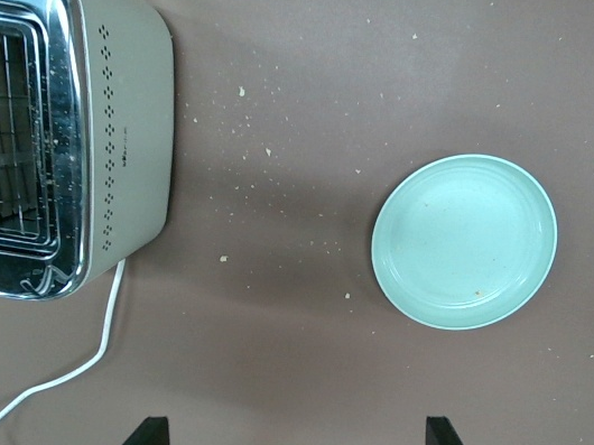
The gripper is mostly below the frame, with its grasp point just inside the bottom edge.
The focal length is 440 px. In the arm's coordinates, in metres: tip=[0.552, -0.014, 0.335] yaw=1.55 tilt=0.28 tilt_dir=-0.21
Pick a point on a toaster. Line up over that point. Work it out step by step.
Toaster: pixel (70, 65)
Where the gripper would land: (332, 209)
Offset right in the image ≈ -0.159 m
Offset up in the image ≈ 0.140 m
Image right, in the arm's axes = (cos(yaw), sin(yaw)) = (cos(1.55), sin(1.55)) = (0.021, 1.000)
Image up, in the arm's axes = (-sin(yaw), cos(yaw)) = (-1.000, 0.021)
Move = offset right × image right + offset up × image up = -0.159 × (0.021, 1.000) + 0.140 × (-1.000, 0.021) = (-0.143, -0.156) m
New position = tip + move = (0.552, -0.014) + (-0.143, -0.156) = (0.409, -0.170) m
Distance to move = √((-0.143)² + (-0.156)²) = 0.212 m
Already lined up (within 0.02 m)? 0.212 ≥ 0.02, so no
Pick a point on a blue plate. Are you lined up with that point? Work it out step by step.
Blue plate: pixel (465, 231)
Where the gripper would land: (332, 209)
Offset right in the image ≈ 0.148 m
Offset up in the image ≈ -0.026 m
Image right, in the arm's axes = (cos(yaw), sin(yaw)) = (cos(1.55), sin(1.55)) = (0.021, 1.000)
Image up, in the arm's axes = (-sin(yaw), cos(yaw)) = (-1.000, 0.021)
Move = offset right × image right + offset up × image up = 0.148 × (0.021, 1.000) + (-0.026) × (-1.000, 0.021) = (0.029, 0.147) m
New position = tip + move = (0.552, -0.014) + (0.029, 0.147) = (0.581, 0.133) m
Distance to move = √(0.029² + 0.147²) = 0.150 m
Lined up (within 0.02 m)? 0.150 ≥ 0.02, so no
